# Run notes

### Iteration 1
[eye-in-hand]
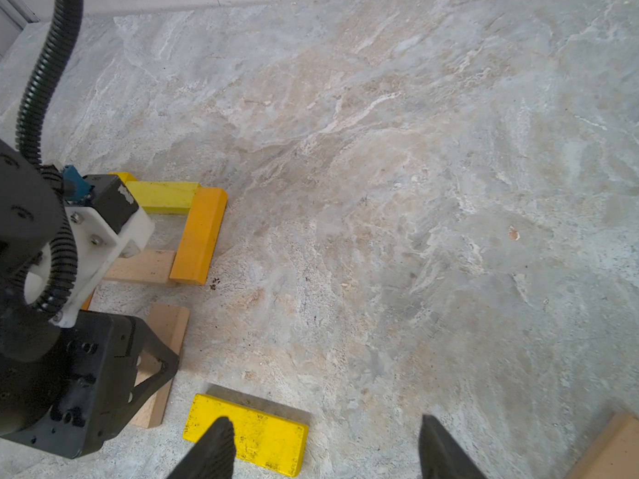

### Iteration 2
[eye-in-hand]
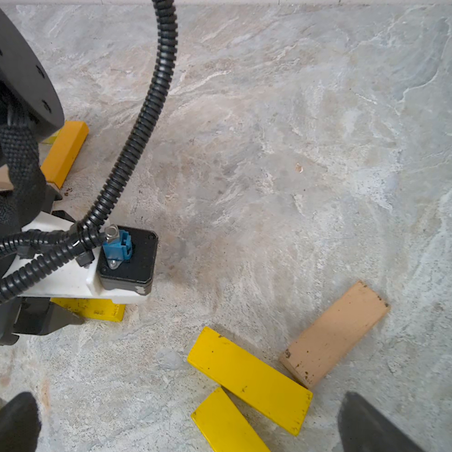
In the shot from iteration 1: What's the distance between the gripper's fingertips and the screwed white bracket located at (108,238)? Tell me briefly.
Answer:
6.9in from the fingertips.
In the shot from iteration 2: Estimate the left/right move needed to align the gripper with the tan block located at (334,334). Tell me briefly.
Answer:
4.5in to the right, more or less.
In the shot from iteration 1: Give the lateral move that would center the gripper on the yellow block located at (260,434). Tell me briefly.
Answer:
Estimate: 1.8in to the left.
